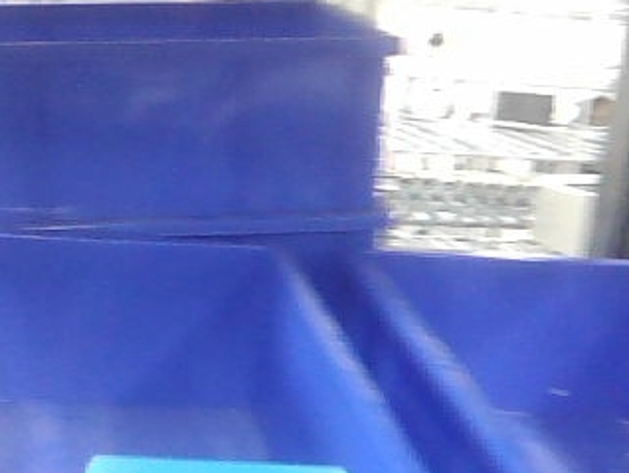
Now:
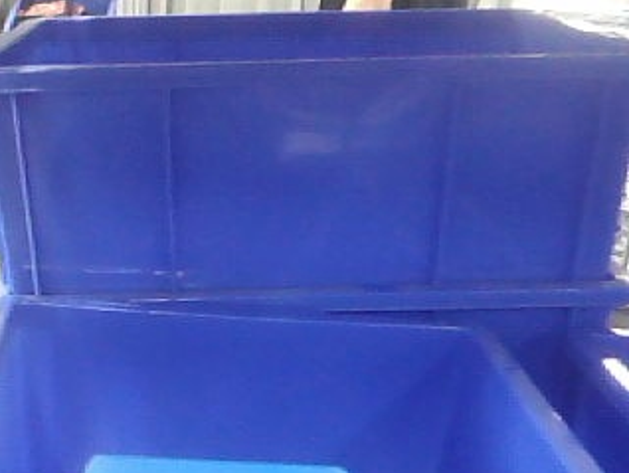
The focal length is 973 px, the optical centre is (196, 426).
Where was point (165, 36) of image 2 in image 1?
[30, 21]
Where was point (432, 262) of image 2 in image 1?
[241, 197]
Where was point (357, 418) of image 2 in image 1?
[190, 319]
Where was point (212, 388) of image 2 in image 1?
[78, 298]
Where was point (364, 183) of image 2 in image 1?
[186, 136]
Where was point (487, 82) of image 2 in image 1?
[271, 60]
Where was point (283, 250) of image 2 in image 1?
[128, 189]
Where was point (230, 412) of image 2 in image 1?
[92, 316]
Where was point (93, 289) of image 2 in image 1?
out of view
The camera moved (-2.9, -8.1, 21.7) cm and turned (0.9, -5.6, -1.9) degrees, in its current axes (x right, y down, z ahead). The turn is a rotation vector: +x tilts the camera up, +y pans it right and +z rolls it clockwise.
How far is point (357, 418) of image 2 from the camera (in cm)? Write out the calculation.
In image 1: (190, 319)
Lens distortion: small
Without the rotation = (190, 319) rotated by (-0.9, 5.6, 1.9) degrees = (289, 335)
Shift in y = 335 − 418 = -83 px
Pixels from centre = 335 − 426 = -91 px
Depth = (focal length × move down − pixels from centre × move ahead) ÷ shift = (973 × (-8.1) − (-91) × 21.7) ÷ (-83) = (-7881.3 − (-1974.7)) ÷ (-83) = -5906.6 ÷ (-83) = 71.2 cm
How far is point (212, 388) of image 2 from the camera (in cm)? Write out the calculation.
In image 1: (78, 298)
Lens distortion: small
Without the rotation = (78, 298) rotated by (-0.9, 5.6, 1.9) degrees = (178, 312)
Shift in y = 312 − 388 = -76 px
Pixels from centre = 312 − 426 = -114 px
Depth = (focal length × move down − pixels from centre × move ahead) ÷ shift = (973 × (-8.1) − (-114) × 21.7) ÷ (-76) = (-7881.3 − (-2473.8)) ÷ (-76) = -5407.5 ÷ (-76) = 71.2 cm
